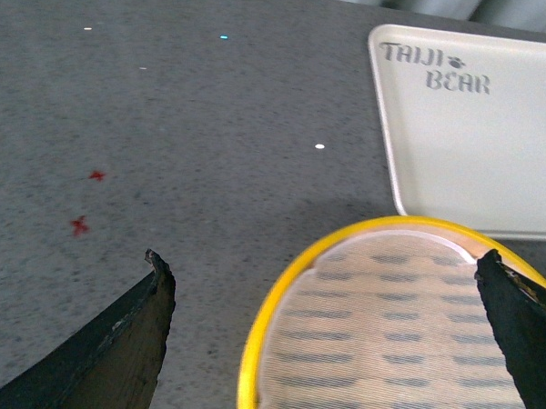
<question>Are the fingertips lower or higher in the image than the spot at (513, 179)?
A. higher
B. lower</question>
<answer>B. lower</answer>
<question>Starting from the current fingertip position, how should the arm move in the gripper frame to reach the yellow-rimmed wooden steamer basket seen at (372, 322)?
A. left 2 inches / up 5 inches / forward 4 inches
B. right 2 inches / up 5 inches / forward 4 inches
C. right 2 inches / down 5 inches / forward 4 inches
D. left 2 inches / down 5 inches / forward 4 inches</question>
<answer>C. right 2 inches / down 5 inches / forward 4 inches</answer>
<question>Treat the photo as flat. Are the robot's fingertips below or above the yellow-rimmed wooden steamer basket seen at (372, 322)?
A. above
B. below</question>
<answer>A. above</answer>
